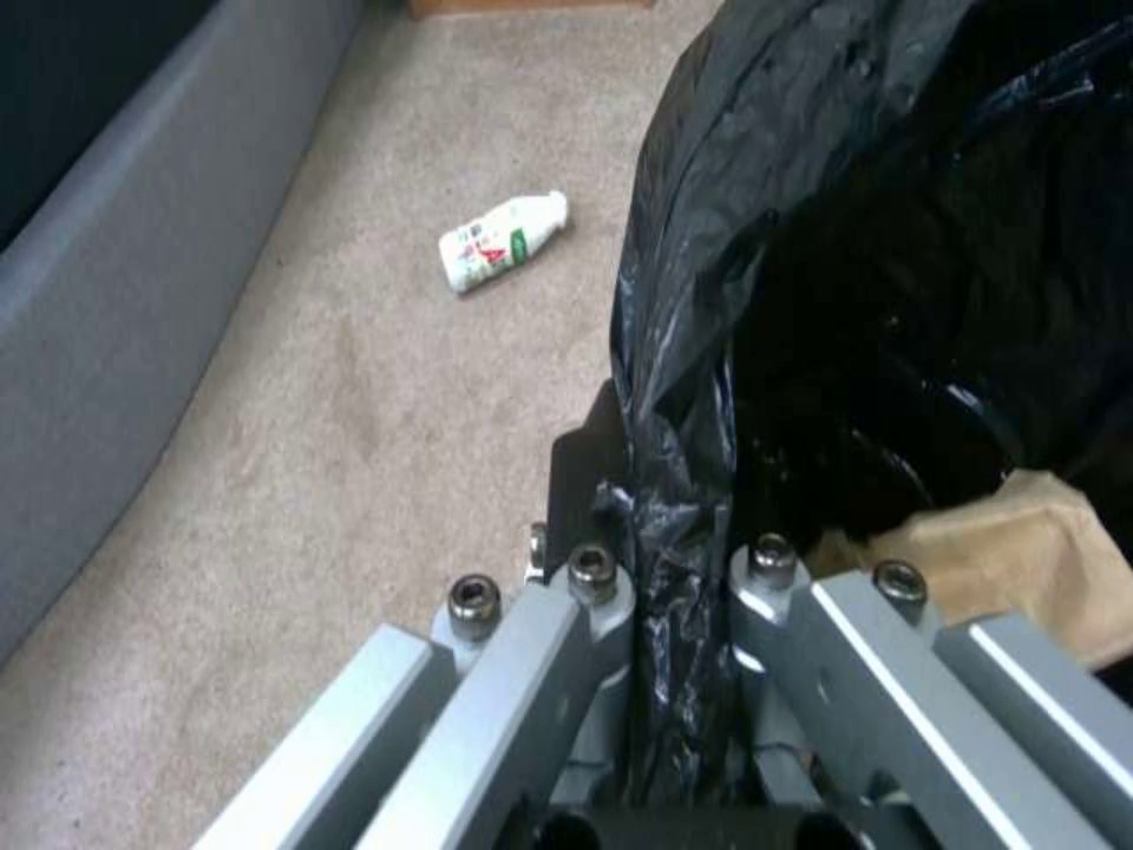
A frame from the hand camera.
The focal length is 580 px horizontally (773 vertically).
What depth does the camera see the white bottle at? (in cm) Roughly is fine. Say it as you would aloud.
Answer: sixty-two centimetres
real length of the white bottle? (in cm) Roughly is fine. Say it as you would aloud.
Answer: fifteen centimetres
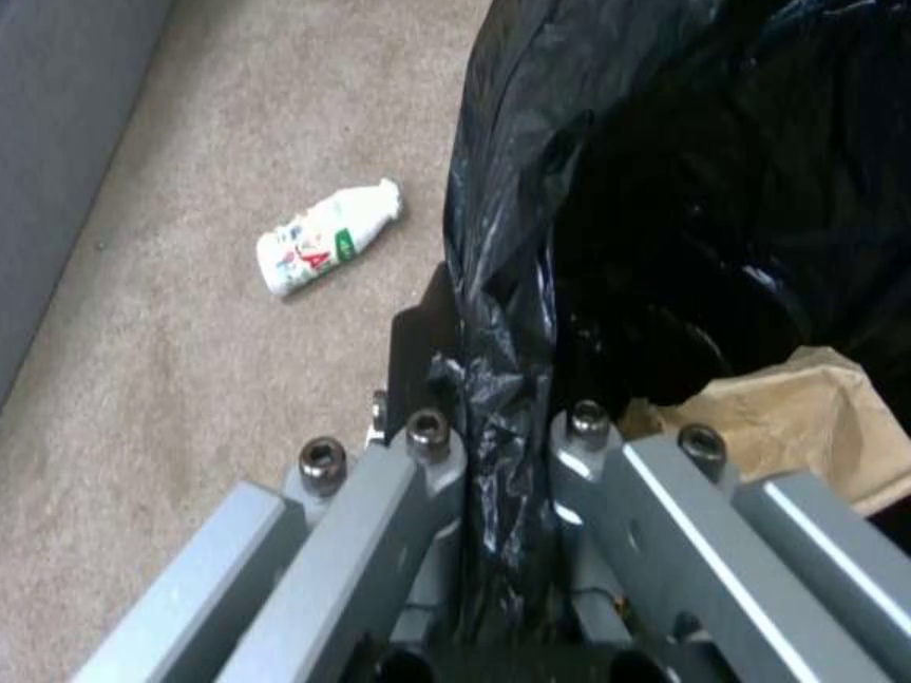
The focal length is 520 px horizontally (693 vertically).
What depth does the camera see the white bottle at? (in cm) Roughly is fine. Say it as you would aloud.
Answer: fifty centimetres
